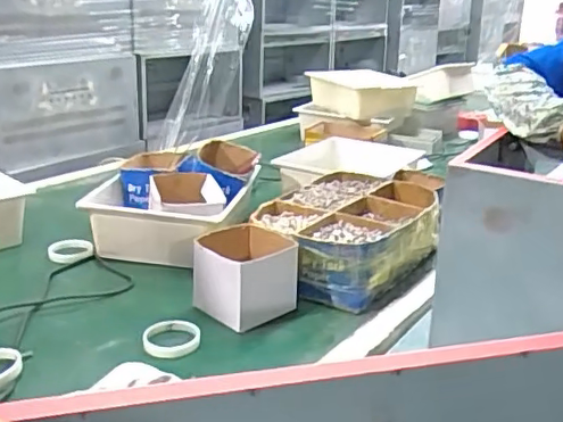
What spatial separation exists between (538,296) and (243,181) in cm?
65.1

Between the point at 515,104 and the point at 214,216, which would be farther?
the point at 214,216

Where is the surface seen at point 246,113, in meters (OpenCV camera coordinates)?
(-0.152, -0.429, 2.800)

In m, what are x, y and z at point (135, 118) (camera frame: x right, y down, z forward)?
(-0.485, -0.310, 2.163)

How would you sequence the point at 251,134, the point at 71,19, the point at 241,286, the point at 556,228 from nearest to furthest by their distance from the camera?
the point at 556,228
the point at 241,286
the point at 71,19
the point at 251,134

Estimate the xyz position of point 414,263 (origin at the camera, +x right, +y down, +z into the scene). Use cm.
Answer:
(26.1, 10.2, 125.0)

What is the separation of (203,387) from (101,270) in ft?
3.015

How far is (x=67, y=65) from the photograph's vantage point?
6.284 ft

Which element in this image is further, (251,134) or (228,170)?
(251,134)

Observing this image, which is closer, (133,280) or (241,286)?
(241,286)

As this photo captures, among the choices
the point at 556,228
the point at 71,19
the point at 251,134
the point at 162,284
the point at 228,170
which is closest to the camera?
the point at 556,228

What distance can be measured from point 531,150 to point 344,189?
0.444 metres

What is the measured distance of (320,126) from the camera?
217.3 centimetres

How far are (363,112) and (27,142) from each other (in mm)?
1001

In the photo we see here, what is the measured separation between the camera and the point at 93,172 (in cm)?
173.2

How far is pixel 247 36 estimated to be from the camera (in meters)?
2.488

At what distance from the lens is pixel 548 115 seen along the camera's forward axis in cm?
101.6

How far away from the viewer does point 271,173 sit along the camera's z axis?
1.785 metres

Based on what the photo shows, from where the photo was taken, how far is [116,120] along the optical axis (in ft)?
6.921

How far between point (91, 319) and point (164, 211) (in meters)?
0.254

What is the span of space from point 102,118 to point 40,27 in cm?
34.0

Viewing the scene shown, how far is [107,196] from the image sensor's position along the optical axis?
1384mm

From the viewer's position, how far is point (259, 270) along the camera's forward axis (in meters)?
1.030
